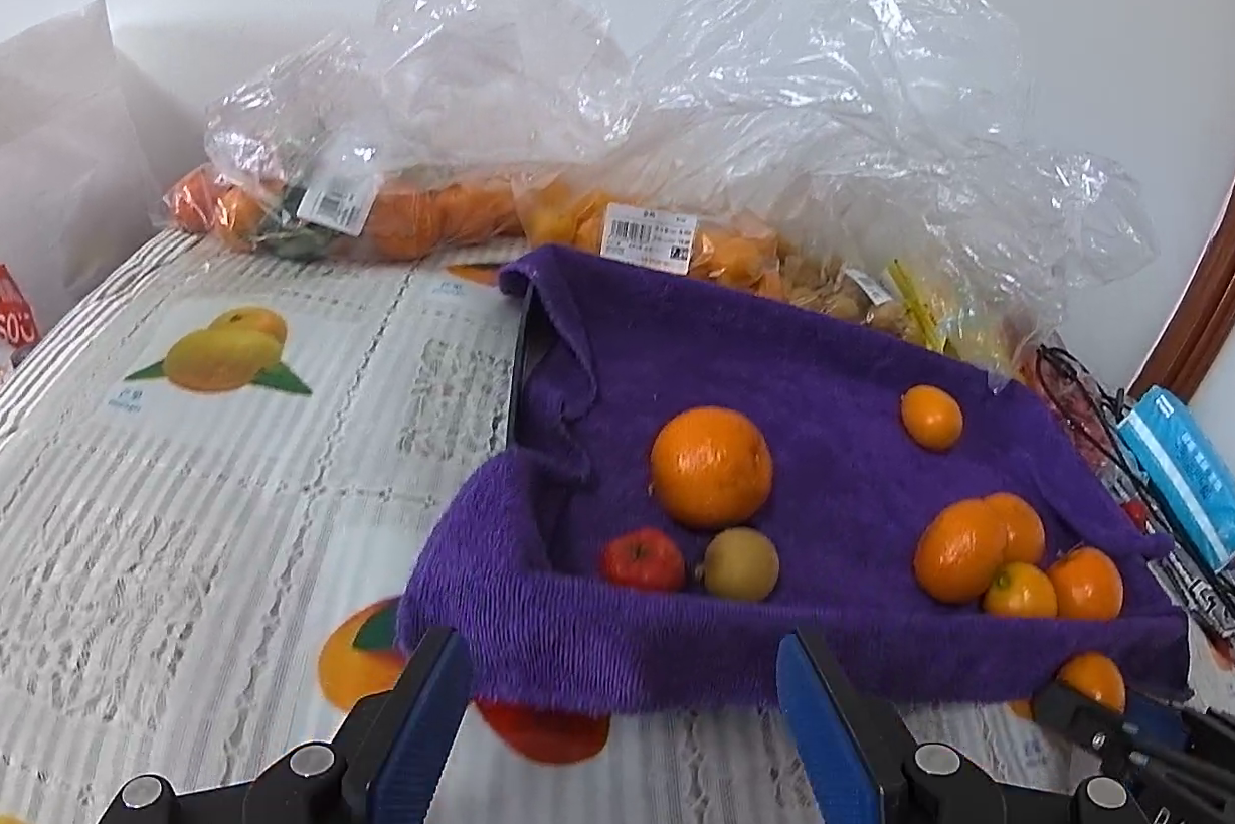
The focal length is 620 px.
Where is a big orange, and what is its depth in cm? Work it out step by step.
Pixel: (710, 455)
Endpoints: (712, 406), (712, 529)
Size in pixels = 529 − 406 = 123 px
Actual size ≈ 4.2 cm
Distance from the camera = focal length × actual size ÷ size in pixels = 620 × 4.2 ÷ 123 = 21.2 cm
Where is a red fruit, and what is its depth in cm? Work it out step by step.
Pixel: (643, 559)
Endpoints: (600, 559), (683, 559)
Size in pixels = 683 − 600 = 83 px
Actual size ≈ 2.5 cm
Distance from the camera = focal length × actual size ÷ size in pixels = 620 × 2.5 ÷ 83 = 18.7 cm
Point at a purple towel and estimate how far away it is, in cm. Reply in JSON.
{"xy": [648, 345], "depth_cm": 30.0}
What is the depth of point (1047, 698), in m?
0.193
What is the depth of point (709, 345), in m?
0.314
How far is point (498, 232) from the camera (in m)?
0.357
